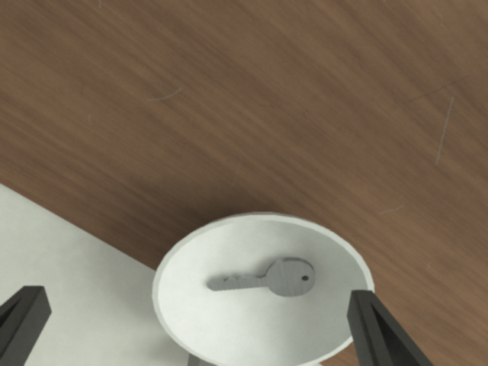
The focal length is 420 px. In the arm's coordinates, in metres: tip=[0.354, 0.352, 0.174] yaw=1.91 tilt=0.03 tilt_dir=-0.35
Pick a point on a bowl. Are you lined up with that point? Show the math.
Bowl: pixel (258, 311)
Spot straight below the gripper: (229, 107)
Gap right in the picture ≈ 0.017 m
Gap up in the picture ≈ -0.127 m
Picture right, in the arm's axes = (cos(yaw), sin(yaw)) = (cos(1.91), sin(1.91)) = (-0.333, 0.943)
Picture up, in the arm's axes = (-sin(yaw), cos(yaw)) = (-0.943, -0.333)
Move = gap right · picture right + gap up · picture up = 0.017 · (-0.333, 0.943) + (-0.127) · (-0.943, -0.333) = (0.114, 0.058) m
New position = tip + move = (0.354, 0.352) + (0.114, 0.058) = (0.468, 0.410) m
Length of the move = √(0.114² + 0.058²) = 0.128 m
Lined up (within 0.02 m)? 0.128 ≥ 0.02, so no
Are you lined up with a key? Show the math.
Key: pixel (275, 278)
Spot straight below the gripper: (229, 107)
Gap right in the picture ≈ 0.025 m
Gap up in the picture ≈ -0.097 m
Picture right, in the arm's axes = (cos(yaw), sin(yaw)) = (cos(1.91), sin(1.91)) = (-0.333, 0.943)
Picture up, in the arm's axes = (-sin(yaw), cos(yaw)) = (-0.943, -0.333)
Move = gap right · picture right + gap up · picture up = 0.025 · (-0.333, 0.943) + (-0.097) · (-0.943, -0.333) = (0.083, 0.056) m
New position = tip + move = (0.354, 0.352) + (0.083, 0.056) = (0.437, 0.408) m
Length of the move = √(0.083² + 0.056²) = 0.100 m
Lined up (within 0.02 m)? 0.100 ≥ 0.02, so no
